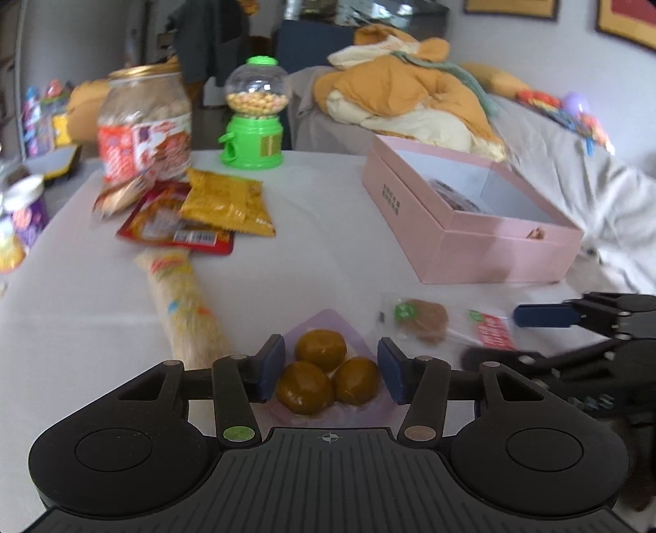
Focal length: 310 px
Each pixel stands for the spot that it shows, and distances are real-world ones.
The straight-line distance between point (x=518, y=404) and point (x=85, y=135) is 1782 millimetres.
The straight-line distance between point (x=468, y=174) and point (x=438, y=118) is 566 millimetres.
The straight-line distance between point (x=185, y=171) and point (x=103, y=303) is 218 millimetres.
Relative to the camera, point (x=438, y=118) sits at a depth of 831 millimetres.
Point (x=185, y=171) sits 331 millimetres from the camera.
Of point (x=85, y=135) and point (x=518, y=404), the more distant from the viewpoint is point (x=85, y=135).
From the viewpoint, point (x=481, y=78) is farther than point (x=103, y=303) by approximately 817 millimetres.
